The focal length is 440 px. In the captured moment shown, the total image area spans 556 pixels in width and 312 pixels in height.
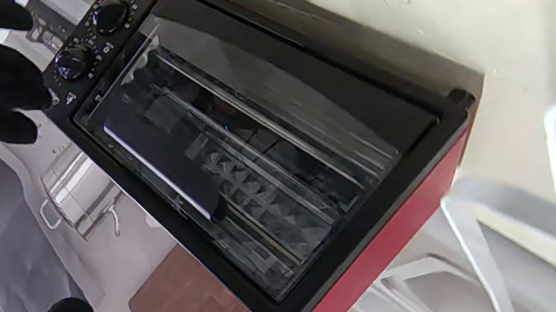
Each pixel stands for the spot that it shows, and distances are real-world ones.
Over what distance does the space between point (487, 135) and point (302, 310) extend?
185mm

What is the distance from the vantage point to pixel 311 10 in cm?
34.5

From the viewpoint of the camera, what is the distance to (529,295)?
50.7 cm

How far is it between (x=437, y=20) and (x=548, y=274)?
1.162ft

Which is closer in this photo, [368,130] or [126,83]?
[368,130]

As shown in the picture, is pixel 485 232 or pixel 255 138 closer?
pixel 255 138

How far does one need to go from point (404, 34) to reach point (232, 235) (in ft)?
0.543

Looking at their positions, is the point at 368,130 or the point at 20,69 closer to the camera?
the point at 20,69

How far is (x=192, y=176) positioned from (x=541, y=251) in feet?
1.204

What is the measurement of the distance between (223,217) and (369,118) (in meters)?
0.112

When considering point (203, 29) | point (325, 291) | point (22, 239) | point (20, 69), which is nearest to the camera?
point (20, 69)

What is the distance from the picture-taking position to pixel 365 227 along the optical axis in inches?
10.59

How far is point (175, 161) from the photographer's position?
326mm

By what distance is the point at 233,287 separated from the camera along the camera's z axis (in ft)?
0.890

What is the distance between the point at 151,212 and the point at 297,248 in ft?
0.344

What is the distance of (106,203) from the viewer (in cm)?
69.3

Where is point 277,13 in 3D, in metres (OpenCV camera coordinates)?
(-0.003, -0.116, 0.379)

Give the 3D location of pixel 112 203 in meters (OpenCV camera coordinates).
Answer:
(-0.273, 0.078, 0.689)

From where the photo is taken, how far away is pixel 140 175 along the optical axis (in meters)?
0.321

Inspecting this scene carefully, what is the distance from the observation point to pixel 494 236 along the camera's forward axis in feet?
1.732

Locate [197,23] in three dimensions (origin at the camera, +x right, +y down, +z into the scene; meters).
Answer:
(-0.066, -0.107, 0.359)

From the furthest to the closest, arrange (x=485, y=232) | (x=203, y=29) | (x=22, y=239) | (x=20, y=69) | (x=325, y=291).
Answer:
1. (x=22, y=239)
2. (x=485, y=232)
3. (x=203, y=29)
4. (x=325, y=291)
5. (x=20, y=69)

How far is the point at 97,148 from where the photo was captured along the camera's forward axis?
0.339 metres
